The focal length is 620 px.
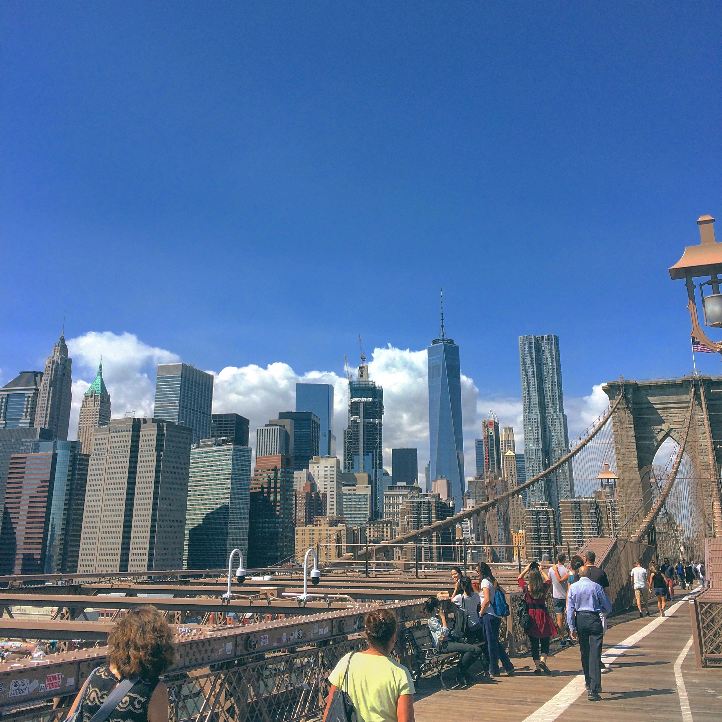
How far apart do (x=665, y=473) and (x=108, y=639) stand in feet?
147

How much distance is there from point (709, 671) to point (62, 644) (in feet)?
34.9

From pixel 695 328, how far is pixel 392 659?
8362mm

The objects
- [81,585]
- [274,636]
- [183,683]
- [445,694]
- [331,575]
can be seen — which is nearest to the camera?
[183,683]

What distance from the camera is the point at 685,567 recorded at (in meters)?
32.9

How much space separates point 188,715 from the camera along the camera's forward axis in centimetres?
548

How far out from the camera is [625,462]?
39.1 metres

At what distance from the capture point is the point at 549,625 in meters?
9.62

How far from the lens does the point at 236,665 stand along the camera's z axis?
5879mm

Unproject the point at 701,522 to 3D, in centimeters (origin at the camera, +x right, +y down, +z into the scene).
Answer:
(2088, 990, 3831)

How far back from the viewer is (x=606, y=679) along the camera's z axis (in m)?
9.10

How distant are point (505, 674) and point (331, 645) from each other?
379 cm

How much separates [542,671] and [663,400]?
115 ft

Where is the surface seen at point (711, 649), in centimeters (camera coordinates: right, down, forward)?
(557, 458, 992)

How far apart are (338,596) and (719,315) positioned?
33.9 feet

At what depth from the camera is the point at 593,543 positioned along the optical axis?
19.0 metres

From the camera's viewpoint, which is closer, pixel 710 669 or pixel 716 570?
pixel 710 669

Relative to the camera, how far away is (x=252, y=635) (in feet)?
19.6

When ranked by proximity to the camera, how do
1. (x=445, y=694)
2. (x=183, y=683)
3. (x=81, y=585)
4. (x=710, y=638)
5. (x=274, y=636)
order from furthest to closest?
(x=81, y=585) > (x=710, y=638) > (x=445, y=694) > (x=274, y=636) > (x=183, y=683)

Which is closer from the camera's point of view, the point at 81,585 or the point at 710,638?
the point at 710,638

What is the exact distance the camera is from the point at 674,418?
39.8 meters

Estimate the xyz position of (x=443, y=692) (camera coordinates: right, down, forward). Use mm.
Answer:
(1109, 4437, 8375)

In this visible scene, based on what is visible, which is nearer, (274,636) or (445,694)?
(274,636)
